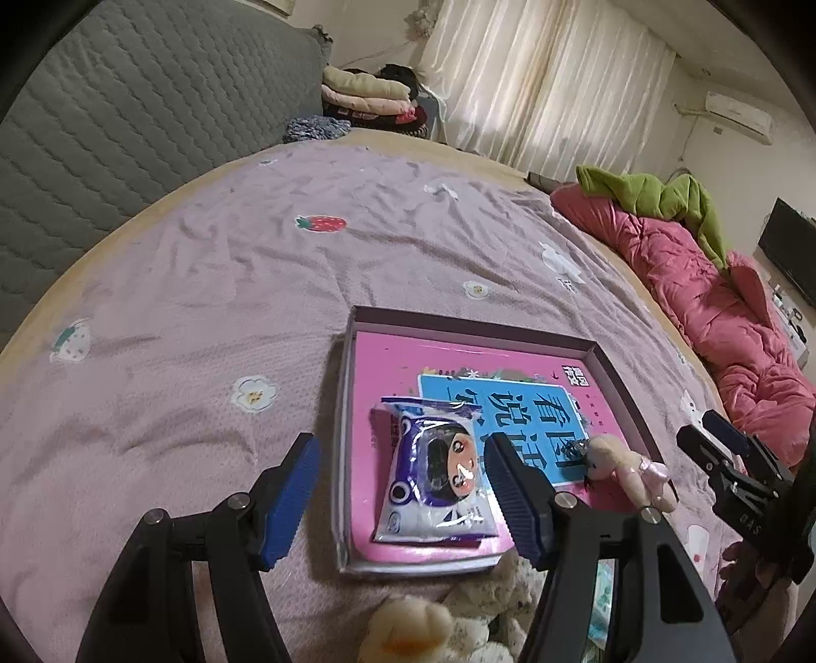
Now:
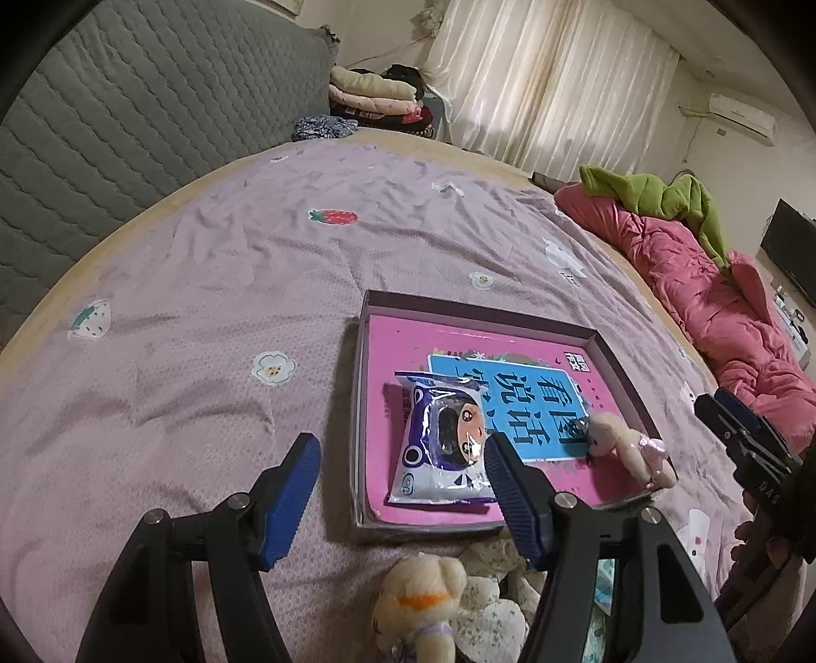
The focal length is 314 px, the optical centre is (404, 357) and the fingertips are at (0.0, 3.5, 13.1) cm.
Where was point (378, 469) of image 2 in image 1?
[364, 503]
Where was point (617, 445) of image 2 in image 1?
[617, 469]
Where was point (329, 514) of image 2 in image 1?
[314, 550]
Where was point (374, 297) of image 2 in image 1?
[361, 313]
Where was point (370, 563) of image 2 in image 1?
[357, 601]
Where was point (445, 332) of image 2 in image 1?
[436, 348]
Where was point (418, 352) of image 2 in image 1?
[408, 372]
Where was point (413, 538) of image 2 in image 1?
[401, 577]
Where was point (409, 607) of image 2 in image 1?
[393, 653]
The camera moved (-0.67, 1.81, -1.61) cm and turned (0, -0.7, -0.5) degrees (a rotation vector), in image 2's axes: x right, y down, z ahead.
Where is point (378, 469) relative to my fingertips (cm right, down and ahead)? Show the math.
Same point in image 1: (364, 503)
Lens distortion: too large to triangulate
Depth ≈ 20.0 cm
Right of the camera ≈ -1.8 cm
Down from the camera ≈ 7.5 cm
Offset = (right, down, depth) - fingertips = (-1.8, 7.5, 20.0) - (0.0, 3.5, 13.1) = (-1.8, 4.0, 6.9) cm
Would closing now pinch that exact spot? no
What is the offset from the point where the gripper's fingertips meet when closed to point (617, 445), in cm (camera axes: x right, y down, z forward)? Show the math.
Same point in image 1: (617, 469)
Lens distortion: too large to triangulate
Depth ≈ 21.8 cm
Right of the camera ≈ 18.4 cm
Down from the camera ≈ 7.6 cm
Offset = (right, down, depth) - fingertips = (18.4, 7.6, 21.8) - (0.0, 3.5, 13.1) = (18.4, 4.1, 8.7) cm
Would closing now pinch that exact spot? no
